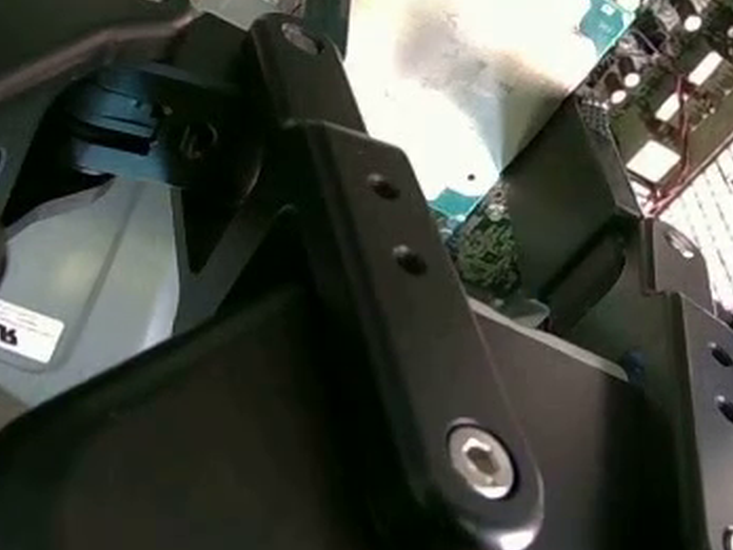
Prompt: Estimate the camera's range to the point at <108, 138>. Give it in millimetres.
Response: approximately 107 millimeters

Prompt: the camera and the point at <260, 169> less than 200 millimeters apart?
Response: yes

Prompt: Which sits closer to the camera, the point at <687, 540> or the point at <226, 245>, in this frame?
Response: the point at <687, 540>

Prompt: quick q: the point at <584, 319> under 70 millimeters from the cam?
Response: no

